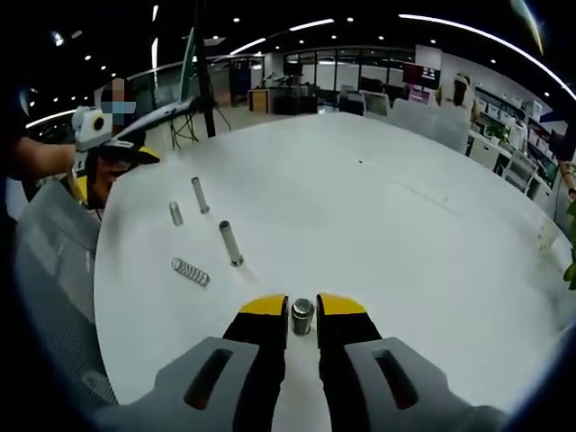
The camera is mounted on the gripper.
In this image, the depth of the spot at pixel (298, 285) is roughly 0.186 meters.
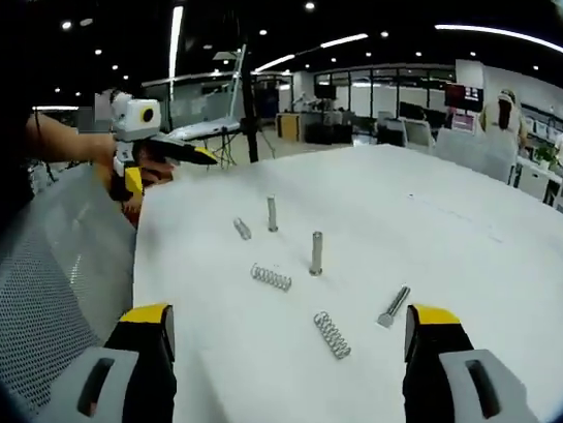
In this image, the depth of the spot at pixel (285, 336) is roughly 0.182 meters.
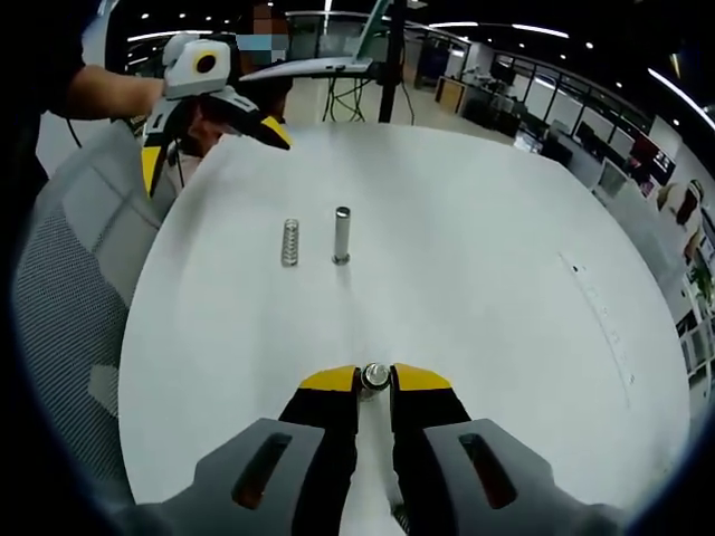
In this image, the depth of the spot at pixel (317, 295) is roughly 0.196 meters.
